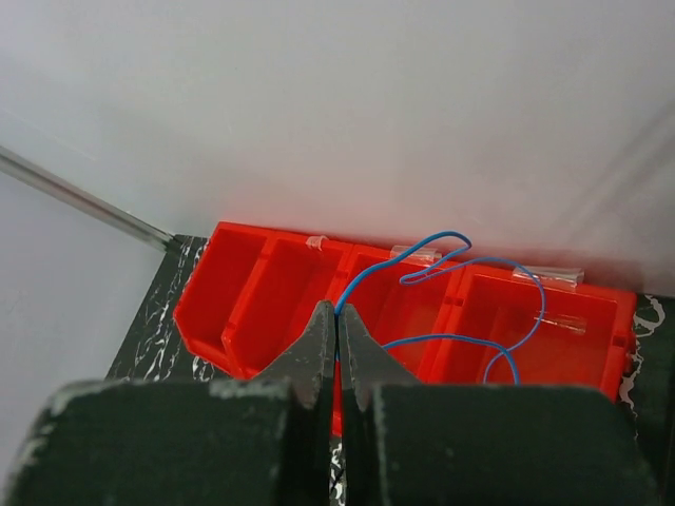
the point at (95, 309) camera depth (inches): 29.2
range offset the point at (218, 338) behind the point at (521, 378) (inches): 9.0
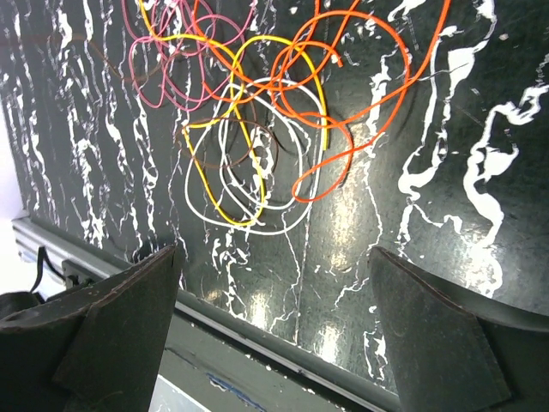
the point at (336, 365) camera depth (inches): 12.0
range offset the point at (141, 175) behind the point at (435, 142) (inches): 7.1
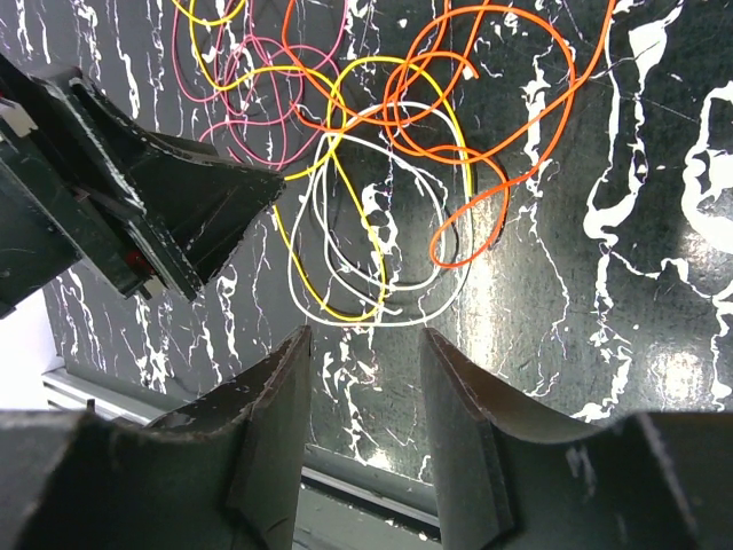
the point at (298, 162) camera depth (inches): 12.0
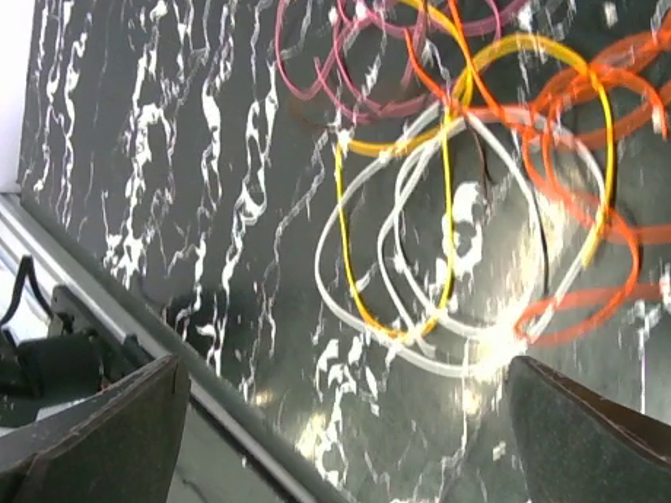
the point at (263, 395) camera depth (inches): 15.4
